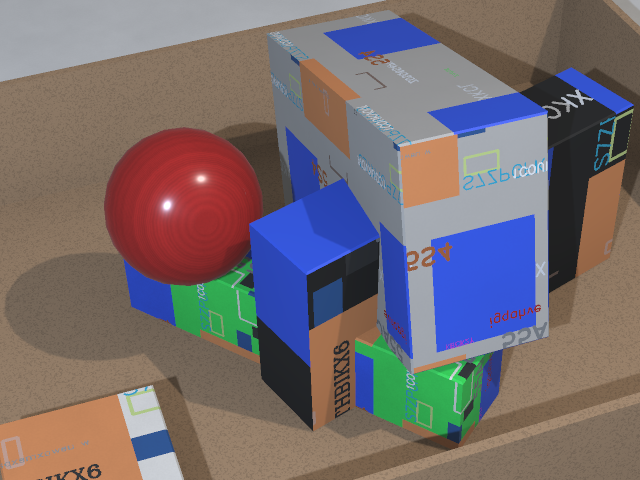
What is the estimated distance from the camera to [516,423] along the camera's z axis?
1.843 ft

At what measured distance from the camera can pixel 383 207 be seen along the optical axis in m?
0.504

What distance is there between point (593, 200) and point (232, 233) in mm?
177

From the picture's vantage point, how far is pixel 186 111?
688 mm

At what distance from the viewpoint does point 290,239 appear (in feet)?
1.692

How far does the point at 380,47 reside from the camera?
0.574 m

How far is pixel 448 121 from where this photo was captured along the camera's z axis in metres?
0.490

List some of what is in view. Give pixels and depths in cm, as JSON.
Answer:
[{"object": "box", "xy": [423, 179], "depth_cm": 48.3}]

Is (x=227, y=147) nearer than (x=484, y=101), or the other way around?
(x=484, y=101)

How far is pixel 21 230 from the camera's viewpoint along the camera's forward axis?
669 millimetres

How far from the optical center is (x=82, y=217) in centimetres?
67.5

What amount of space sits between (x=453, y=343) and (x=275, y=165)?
8.58 inches

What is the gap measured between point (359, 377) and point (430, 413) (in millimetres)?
35

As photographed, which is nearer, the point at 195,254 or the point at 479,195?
the point at 479,195

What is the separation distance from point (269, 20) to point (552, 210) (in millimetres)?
305

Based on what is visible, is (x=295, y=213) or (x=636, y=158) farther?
(x=636, y=158)

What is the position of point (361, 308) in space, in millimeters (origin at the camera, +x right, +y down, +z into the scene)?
(17, 28, 534)

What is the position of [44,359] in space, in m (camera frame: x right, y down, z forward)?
(-0.127, 0.055, 0.598)
